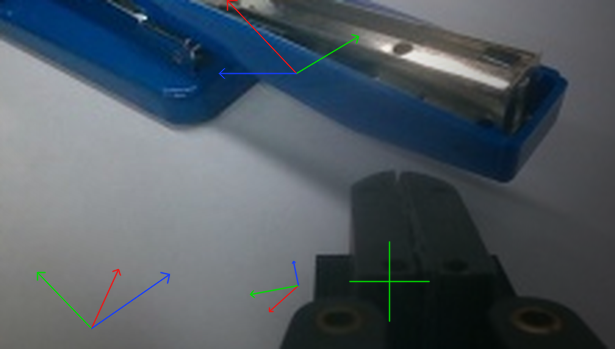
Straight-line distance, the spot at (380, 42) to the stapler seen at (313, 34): 1.6 centimeters.
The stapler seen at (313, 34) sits 13.2 centimeters from the camera.
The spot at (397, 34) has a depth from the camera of 12.5 centimeters.
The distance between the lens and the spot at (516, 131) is 11.0 centimeters.
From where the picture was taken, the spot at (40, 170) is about 16.1 centimeters away.
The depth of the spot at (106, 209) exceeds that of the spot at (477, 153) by 3.7 centimeters.
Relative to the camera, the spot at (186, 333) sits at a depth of 12.7 centimeters.
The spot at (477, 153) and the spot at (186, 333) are 7.0 centimeters apart.
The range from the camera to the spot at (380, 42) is 12.5 centimeters.
